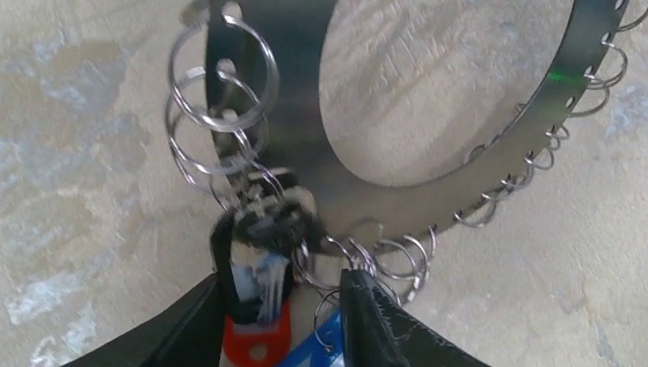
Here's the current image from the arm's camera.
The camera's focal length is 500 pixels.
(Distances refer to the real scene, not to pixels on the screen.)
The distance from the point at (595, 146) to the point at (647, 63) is 5 centimetres.
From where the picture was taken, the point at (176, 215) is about 16 centimetres away.
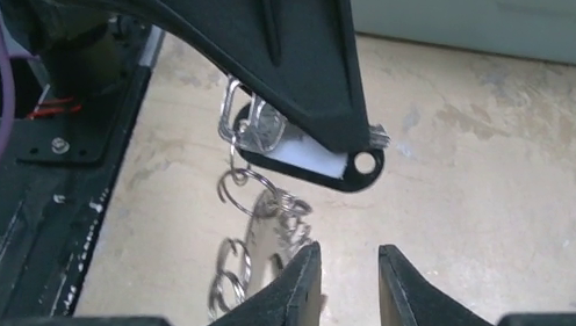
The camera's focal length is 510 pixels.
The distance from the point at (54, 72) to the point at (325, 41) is 38 centimetres.
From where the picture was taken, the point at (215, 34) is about 15 centimetres away.
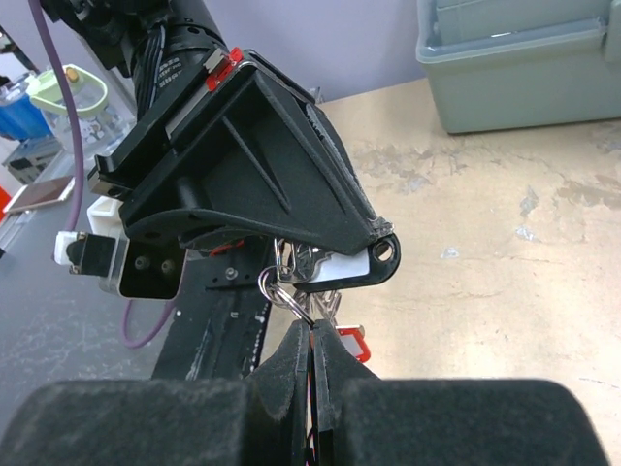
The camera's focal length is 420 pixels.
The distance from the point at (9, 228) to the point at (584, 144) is 89 centimetres.
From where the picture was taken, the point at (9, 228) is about 75 centimetres away.
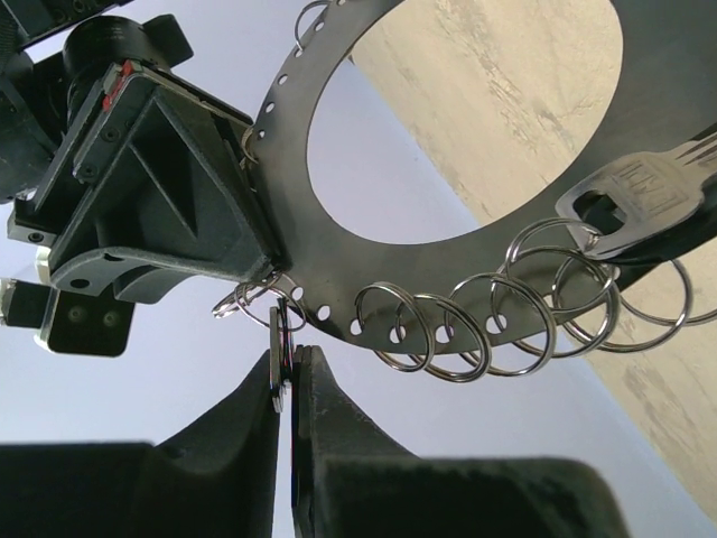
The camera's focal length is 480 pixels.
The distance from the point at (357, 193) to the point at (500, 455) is 46 centimetres.
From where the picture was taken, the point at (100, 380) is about 77 centimetres away.
